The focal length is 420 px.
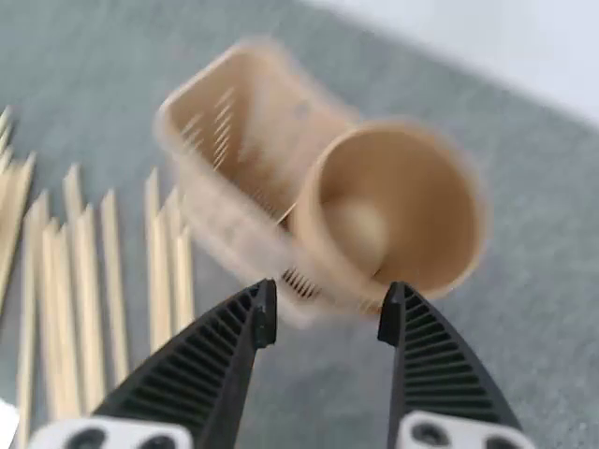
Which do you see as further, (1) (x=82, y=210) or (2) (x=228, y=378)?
(1) (x=82, y=210)

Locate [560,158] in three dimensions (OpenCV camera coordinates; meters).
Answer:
(0.275, -0.073, 0.464)

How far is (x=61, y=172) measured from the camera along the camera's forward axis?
1.060 ft

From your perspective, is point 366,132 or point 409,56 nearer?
point 366,132

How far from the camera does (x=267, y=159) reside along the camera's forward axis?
1.024 ft

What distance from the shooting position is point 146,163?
34.2 centimetres

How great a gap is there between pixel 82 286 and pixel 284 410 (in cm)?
17.5

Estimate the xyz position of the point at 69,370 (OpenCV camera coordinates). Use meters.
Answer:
(-0.165, 0.101, 0.292)

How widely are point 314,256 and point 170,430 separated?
0.353 feet

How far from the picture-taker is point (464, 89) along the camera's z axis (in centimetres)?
45.6

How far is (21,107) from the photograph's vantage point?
1.073 feet

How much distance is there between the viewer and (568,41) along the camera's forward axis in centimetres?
41.1

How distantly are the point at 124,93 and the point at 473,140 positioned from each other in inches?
13.20

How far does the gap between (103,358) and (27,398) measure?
5.2 cm

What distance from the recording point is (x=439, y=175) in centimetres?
19.9

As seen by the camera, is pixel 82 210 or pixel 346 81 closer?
pixel 82 210

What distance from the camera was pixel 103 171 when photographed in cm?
33.2

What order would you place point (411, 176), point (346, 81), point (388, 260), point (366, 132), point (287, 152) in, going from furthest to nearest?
point (346, 81)
point (287, 152)
point (388, 260)
point (411, 176)
point (366, 132)

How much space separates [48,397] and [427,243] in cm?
27.0

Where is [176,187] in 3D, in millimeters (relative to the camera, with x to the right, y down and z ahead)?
(-107, -30, 343)

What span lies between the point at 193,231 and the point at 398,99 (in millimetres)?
243

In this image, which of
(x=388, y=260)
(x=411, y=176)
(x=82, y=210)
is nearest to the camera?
(x=411, y=176)

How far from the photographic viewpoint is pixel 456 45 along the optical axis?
1.476ft
